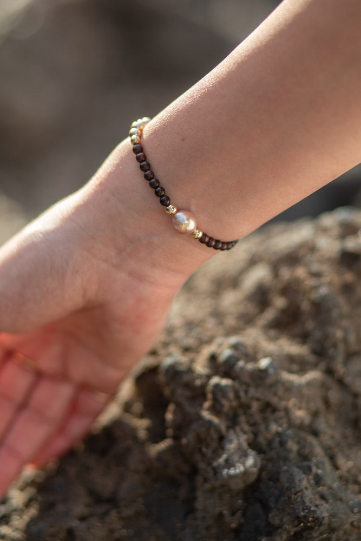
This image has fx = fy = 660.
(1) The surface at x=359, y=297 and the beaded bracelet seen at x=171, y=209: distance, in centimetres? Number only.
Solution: 9.5
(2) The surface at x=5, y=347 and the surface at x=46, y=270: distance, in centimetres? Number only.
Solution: 5.0
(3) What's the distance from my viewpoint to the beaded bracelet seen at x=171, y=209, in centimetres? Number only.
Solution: 24.3
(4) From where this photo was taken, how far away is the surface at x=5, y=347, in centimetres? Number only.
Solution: 28.4
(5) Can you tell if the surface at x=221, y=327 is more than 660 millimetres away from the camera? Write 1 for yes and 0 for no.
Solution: 0
